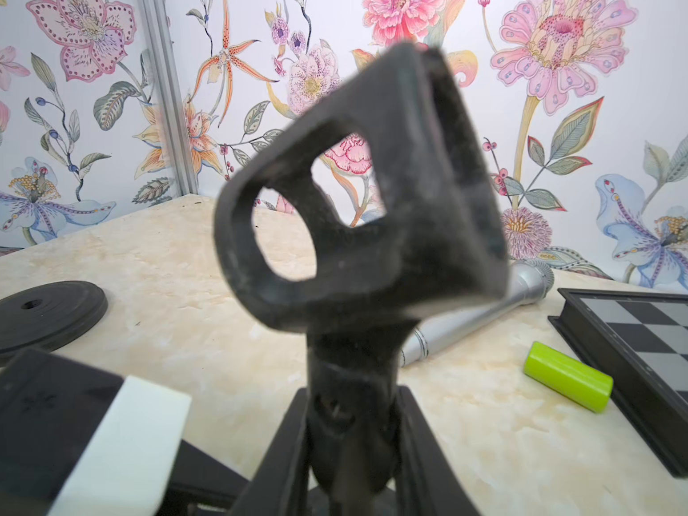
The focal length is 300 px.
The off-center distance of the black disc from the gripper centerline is 31.4 cm left.
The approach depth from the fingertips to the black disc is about 16.8 cm.
